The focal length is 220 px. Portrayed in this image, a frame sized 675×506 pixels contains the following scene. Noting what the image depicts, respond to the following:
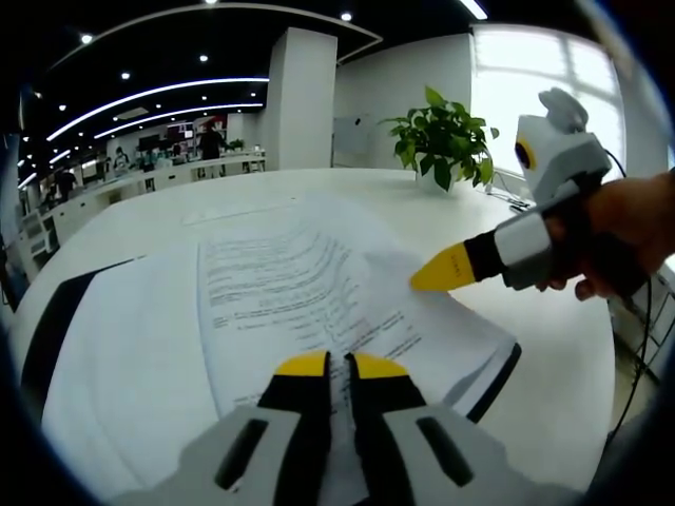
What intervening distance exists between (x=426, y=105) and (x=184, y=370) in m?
2.897

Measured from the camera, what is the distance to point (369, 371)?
85mm

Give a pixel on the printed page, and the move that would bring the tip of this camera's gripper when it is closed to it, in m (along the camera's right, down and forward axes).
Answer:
(296, 286), offset (-0.039, -0.031, 0.062)

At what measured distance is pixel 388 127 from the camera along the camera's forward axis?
251.4 centimetres

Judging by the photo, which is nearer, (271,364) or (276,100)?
(271,364)

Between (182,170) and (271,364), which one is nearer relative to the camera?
(271,364)

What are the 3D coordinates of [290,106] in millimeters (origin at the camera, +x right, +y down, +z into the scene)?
(-590, -1743, 2192)

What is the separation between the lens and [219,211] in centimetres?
38.7

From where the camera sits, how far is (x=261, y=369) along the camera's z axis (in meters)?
0.105

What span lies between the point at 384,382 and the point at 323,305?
8.9 cm

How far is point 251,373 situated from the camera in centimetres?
10.2

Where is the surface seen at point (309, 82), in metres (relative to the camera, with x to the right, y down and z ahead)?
(-0.378, -2.111, 2.143)

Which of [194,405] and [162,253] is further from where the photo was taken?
[162,253]

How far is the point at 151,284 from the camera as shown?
16.1cm

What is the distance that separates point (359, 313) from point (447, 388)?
0.077 metres

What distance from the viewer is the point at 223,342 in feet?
0.390

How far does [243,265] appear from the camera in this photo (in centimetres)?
20.0

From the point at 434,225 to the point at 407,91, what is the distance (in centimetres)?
281.4
